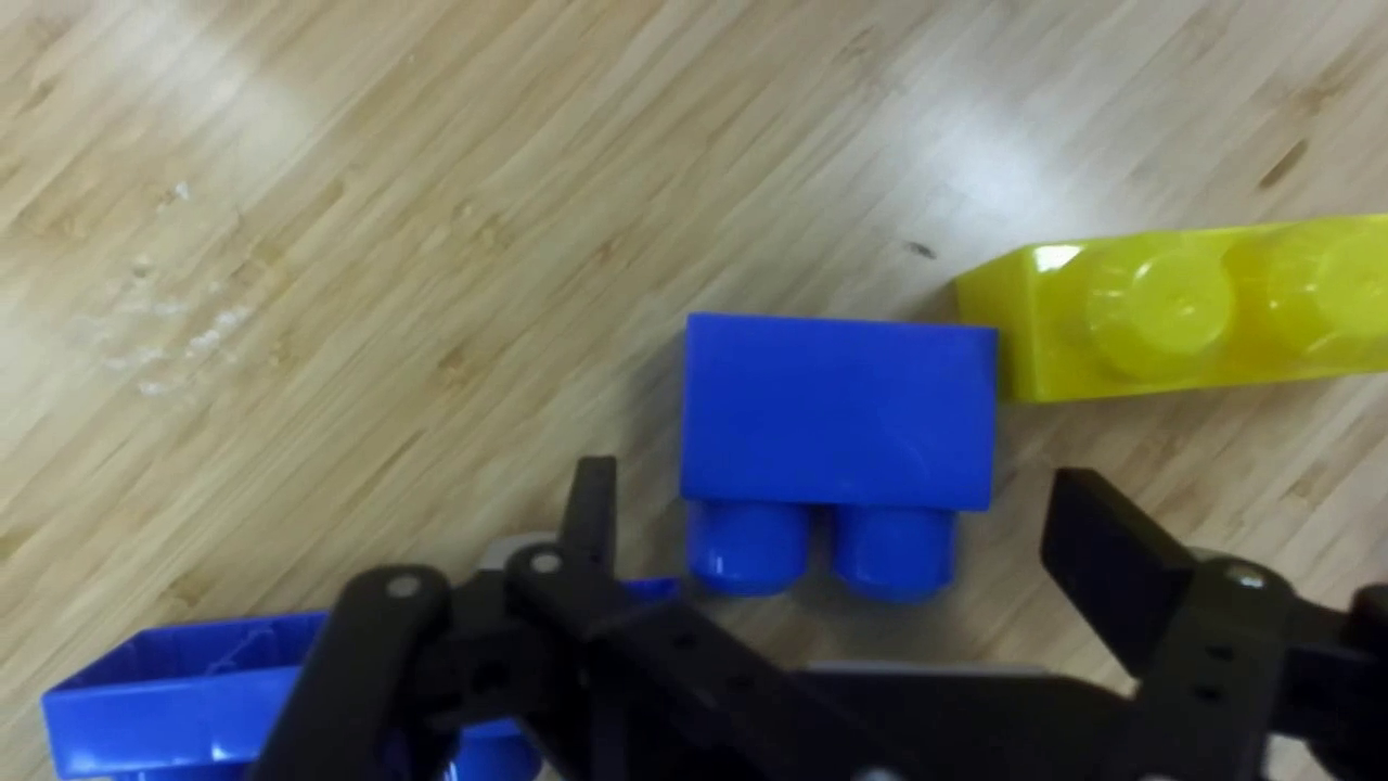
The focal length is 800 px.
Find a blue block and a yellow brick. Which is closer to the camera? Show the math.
Blue block: pixel (836, 412), depth: about 16.0 cm
Yellow brick: pixel (1183, 310), depth: about 13.7 cm
Depths: 13.7 < 16.0
Answer: yellow brick
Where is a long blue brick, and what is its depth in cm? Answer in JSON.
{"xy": [175, 694], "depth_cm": 14.9}
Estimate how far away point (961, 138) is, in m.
0.19
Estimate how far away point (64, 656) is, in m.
0.18
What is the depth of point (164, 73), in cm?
18.6
